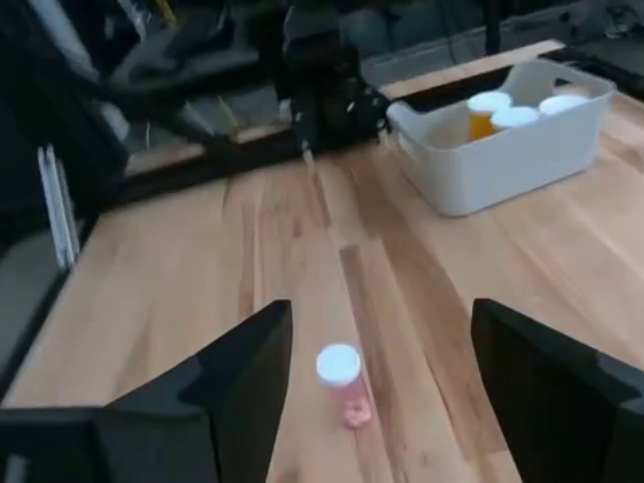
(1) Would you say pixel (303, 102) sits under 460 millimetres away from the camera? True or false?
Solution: false
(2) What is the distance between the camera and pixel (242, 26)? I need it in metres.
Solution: 0.948
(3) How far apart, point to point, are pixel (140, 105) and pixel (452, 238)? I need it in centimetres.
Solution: 41.4
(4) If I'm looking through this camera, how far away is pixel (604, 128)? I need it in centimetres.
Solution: 47.7
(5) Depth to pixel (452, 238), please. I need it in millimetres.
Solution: 403
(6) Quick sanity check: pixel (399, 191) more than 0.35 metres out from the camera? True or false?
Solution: true
